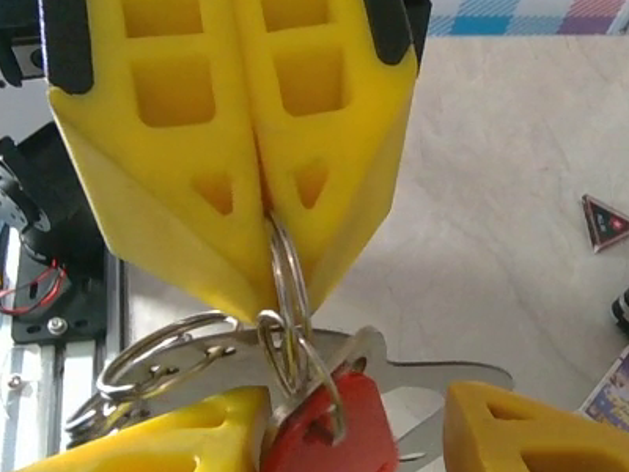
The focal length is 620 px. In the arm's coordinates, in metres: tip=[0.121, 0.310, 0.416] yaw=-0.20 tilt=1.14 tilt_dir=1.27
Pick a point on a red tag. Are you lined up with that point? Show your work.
Red tag: at (332, 460)
Spot straight below the gripper: (358, 419)
Offset right in the image: about -0.004 m
Offset up in the image: about -0.007 m
Image right, in the arm's axes = (cos(yaw), sin(yaw)) = (cos(-0.20), sin(-0.20)) = (0.980, -0.199)
Image up, in the arm's axes = (-sin(yaw), cos(yaw)) = (0.199, 0.980)
Move = offset right * image right + offset up * image up = -0.004 * (0.980, -0.199) + (-0.007) * (0.199, 0.980) = (-0.005, -0.006) m
New position = tip + move = (0.121, 0.310) + (-0.005, -0.006) = (0.116, 0.304) m
Distance to move = sqrt((-0.005)^2 + (-0.006)^2) = 0.008 m
Lined up (within 0.02 m)? 0.008 < 0.02, so yes
